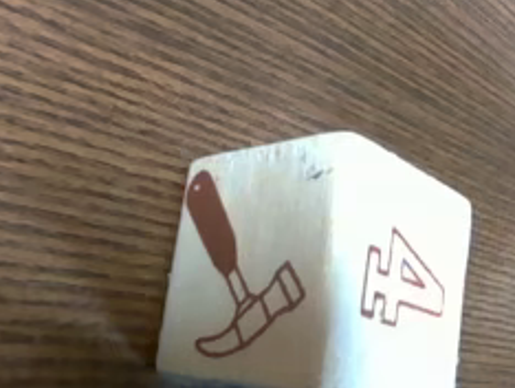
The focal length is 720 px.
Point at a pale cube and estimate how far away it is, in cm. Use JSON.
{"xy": [318, 281], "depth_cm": 8.0}
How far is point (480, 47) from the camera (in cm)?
16.8
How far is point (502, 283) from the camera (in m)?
0.173
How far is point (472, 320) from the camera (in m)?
0.161
